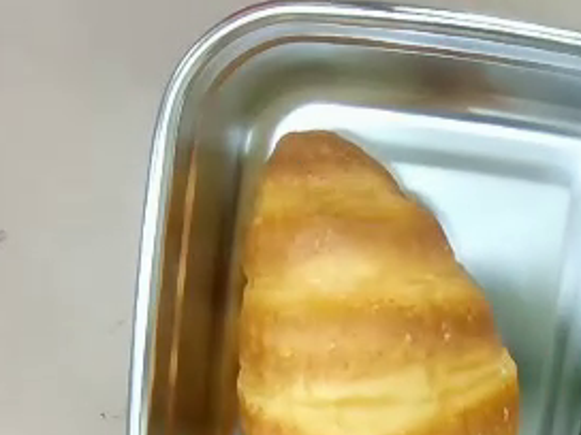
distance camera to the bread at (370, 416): 6 in
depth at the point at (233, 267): 8 in
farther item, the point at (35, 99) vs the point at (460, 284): the point at (35, 99)
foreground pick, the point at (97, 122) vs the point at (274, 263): the point at (274, 263)
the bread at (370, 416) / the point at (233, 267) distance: 3 in
